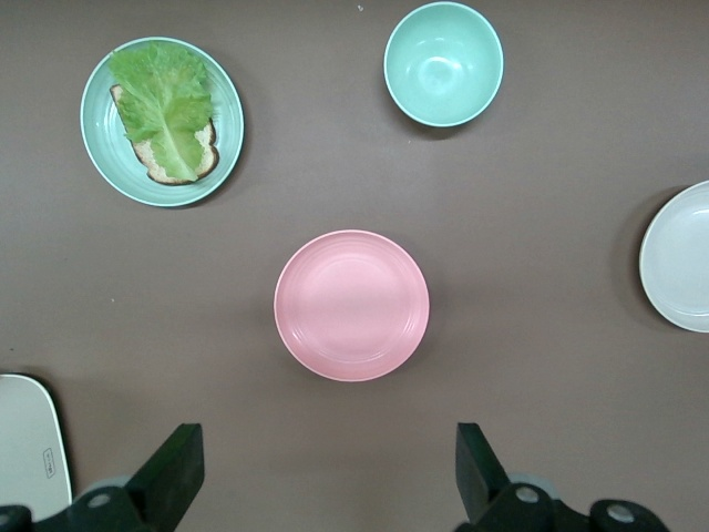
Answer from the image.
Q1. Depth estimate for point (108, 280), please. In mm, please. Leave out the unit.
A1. 573

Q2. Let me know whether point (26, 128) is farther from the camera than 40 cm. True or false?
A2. true

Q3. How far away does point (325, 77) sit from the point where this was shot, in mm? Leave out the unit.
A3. 535

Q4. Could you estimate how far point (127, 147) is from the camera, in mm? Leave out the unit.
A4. 539

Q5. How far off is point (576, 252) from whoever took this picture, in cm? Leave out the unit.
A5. 56.1

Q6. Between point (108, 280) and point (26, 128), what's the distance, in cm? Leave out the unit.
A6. 21.8

